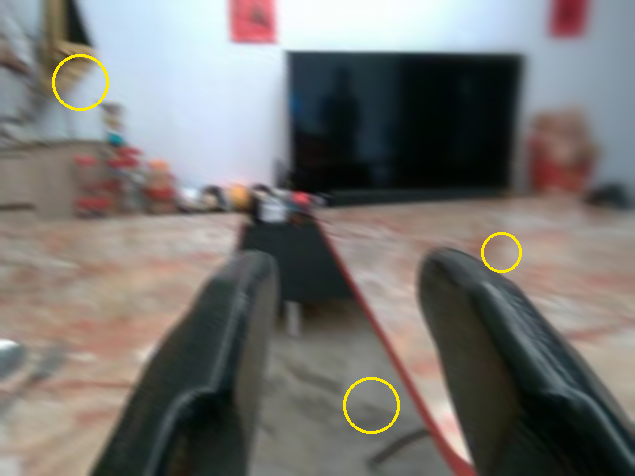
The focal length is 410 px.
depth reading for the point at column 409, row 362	396 millimetres
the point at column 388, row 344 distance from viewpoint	437 millimetres
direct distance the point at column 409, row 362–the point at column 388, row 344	44 millimetres
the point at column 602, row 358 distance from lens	393 millimetres
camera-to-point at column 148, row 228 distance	940 millimetres
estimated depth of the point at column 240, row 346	64 millimetres
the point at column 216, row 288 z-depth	76 millimetres
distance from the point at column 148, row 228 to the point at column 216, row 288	945 millimetres
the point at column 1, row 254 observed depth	793 millimetres
